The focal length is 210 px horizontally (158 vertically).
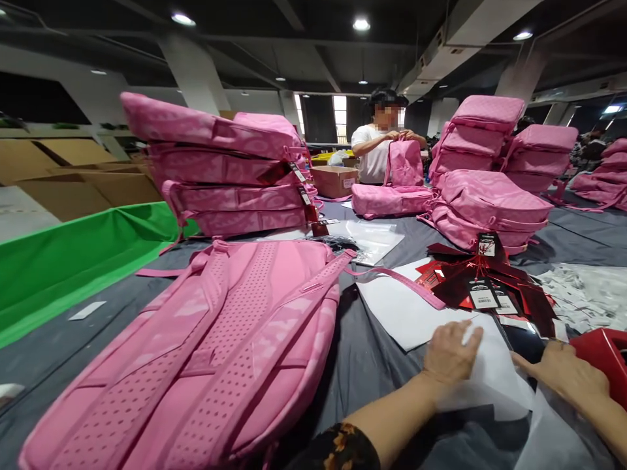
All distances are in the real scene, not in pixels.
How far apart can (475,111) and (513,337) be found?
1.236m

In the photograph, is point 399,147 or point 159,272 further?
point 399,147

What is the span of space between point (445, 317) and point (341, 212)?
852mm

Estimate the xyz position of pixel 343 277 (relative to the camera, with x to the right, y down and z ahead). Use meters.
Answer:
(0.089, 0.171, 0.618)

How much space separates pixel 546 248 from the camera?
584 mm

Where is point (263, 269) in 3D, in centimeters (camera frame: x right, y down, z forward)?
(-10.5, 10.4, 52.6)

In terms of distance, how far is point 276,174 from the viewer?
0.884 metres

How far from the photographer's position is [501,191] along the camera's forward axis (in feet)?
2.264

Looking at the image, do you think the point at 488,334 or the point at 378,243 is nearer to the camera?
the point at 488,334

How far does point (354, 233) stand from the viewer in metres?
0.884

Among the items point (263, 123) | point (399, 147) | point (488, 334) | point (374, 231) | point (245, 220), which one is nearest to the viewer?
point (488, 334)

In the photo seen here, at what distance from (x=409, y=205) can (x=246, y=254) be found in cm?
79.2

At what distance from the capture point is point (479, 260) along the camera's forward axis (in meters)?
0.490

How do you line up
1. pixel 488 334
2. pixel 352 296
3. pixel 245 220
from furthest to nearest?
pixel 245 220 → pixel 352 296 → pixel 488 334

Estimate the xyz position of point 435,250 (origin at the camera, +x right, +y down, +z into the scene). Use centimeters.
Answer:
(44.3, 7.9, 66.9)

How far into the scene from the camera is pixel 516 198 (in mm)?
609

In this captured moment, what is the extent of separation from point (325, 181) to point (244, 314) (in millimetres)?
1153

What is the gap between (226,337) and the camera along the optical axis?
0.377 metres

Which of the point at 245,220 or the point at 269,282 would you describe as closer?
the point at 269,282

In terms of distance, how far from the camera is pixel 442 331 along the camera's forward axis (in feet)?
1.032

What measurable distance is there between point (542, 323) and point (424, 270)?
1.042 feet

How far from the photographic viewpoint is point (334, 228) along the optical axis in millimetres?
955

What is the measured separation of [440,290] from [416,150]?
128.4cm
